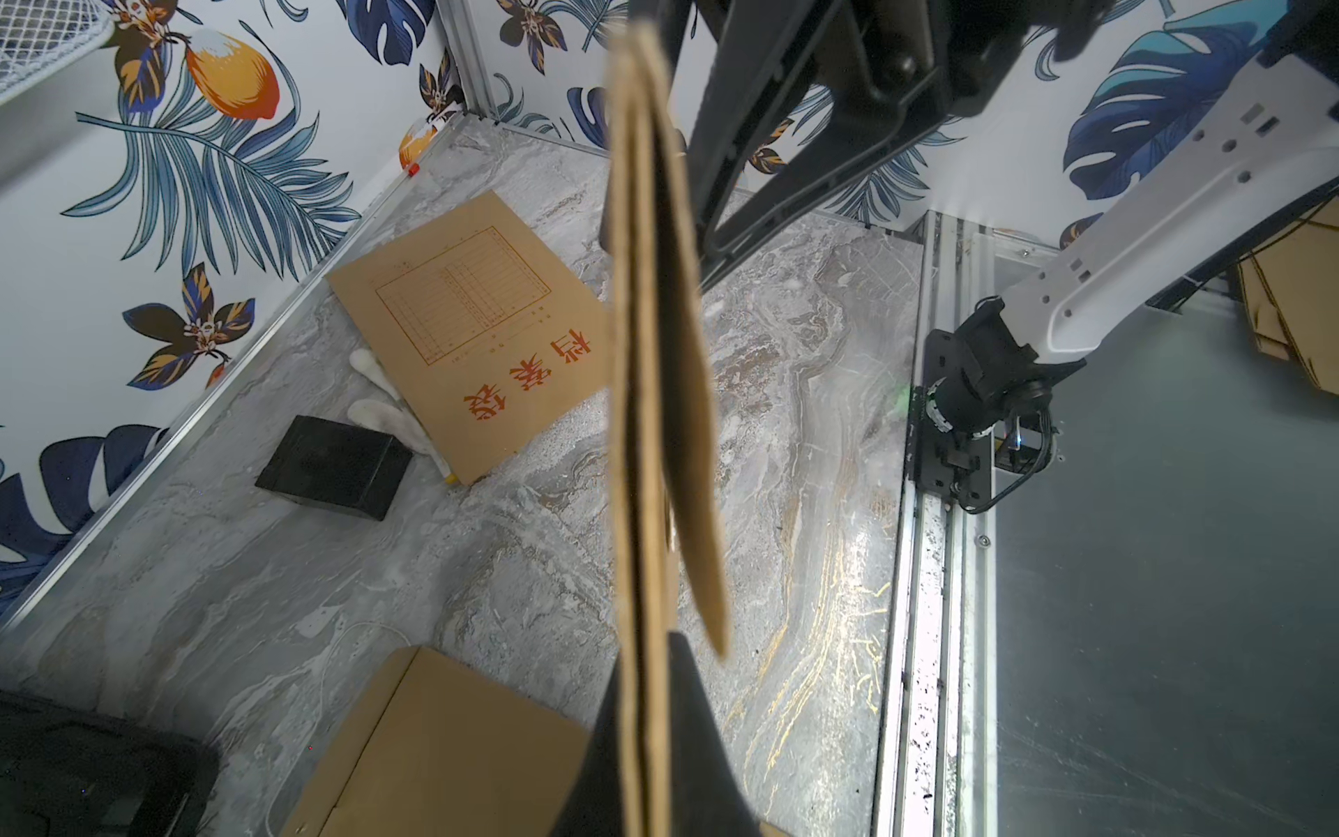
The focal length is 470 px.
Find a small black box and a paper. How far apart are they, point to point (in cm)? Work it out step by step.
Small black box: at (337, 466), depth ≈ 42.8 cm
Paper: at (481, 323), depth ≈ 54.6 cm
Offset across the image ≈ 16.4 cm
Depth offset = 54.6 - 42.8 = 11.8 cm
Total distance = √(offset across the image² + depth offset²) = √(16.4² + 11.8²) = 20.2 cm
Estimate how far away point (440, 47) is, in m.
0.708
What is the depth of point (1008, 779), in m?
0.376
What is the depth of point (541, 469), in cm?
47.9
